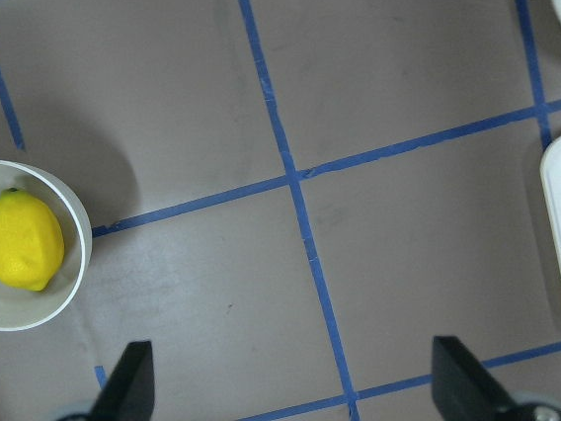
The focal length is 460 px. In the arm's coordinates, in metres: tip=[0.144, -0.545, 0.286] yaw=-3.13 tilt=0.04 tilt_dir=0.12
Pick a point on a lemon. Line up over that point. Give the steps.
Lemon: at (22, 237)
Where the gripper would land: (282, 214)
Gap right in the image ≈ -0.227 m
Gap up in the image ≈ -0.007 m
Image right, in the arm's axes = (cos(yaw), sin(yaw)) = (cos(-3.13), sin(-3.13)) = (-1.000, -0.012)
Image up, in the arm's axes = (-sin(yaw), cos(yaw)) = (0.012, -1.000)
Move = gap right · image right + gap up · image up = -0.227 · (-1.000, -0.012) + (-0.007) · (0.012, -1.000) = (0.227, 0.010) m
Goal = tip + move = (0.144, -0.545) + (0.227, 0.010) = (0.371, -0.535) m
Length of the move = √(0.227² + 0.010²) = 0.227 m
Lined up already (within 0.02 m)? 0.227 ≥ 0.02, so no
